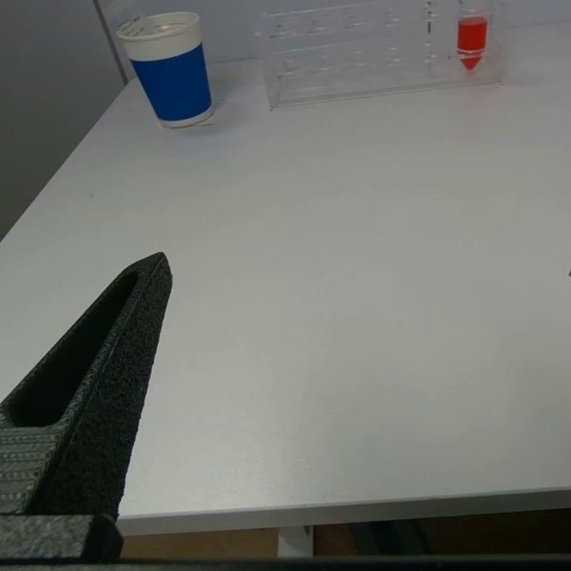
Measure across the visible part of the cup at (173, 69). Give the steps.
Physical span ≈ 6.6 cm
Endpoints: (137, 75), (204, 65)
Span in pixels = sqrt((204 - 137)^2 + (75 - 65)^2) = 68 px
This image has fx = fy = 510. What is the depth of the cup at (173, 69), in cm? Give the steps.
Distance = focal length * physical span / span in pixels = 510 * 6.6 / 68 = 49.5 cm
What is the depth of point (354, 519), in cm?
22.0
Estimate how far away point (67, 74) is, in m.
0.74
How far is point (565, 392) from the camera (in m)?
0.24
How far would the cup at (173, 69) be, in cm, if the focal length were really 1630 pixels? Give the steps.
Distance = focal length * physical span / span in pixels = 1630 * 6.6 / 68 = 158.2 cm
